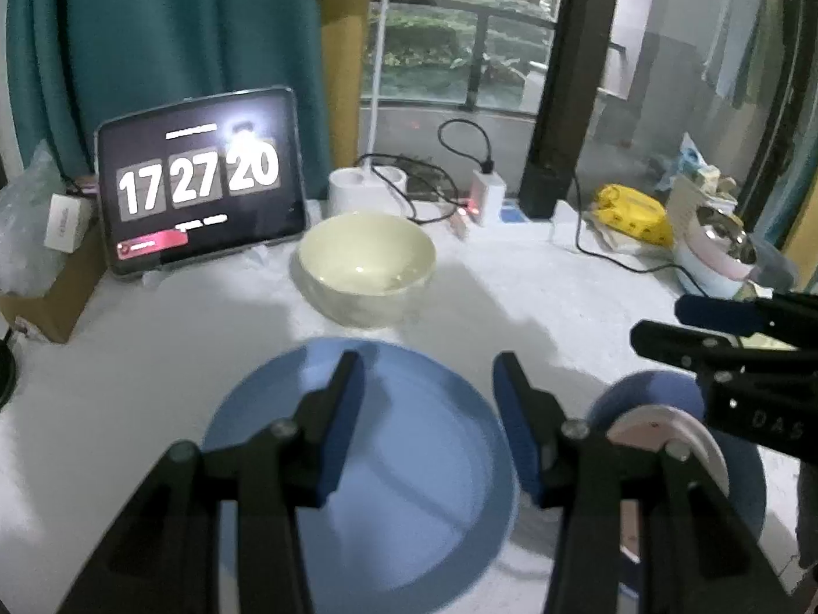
<question>I want the one farther from the camera, the cream bowl at (364, 266) or the blue plate at (420, 513). Format: JSON</question>
<answer>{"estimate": "cream bowl"}</answer>
<question>What gripper opening do I need for the cream bowl at (364, 266), in cm? Format: JSON</question>
<answer>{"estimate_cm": 11.6}</answer>
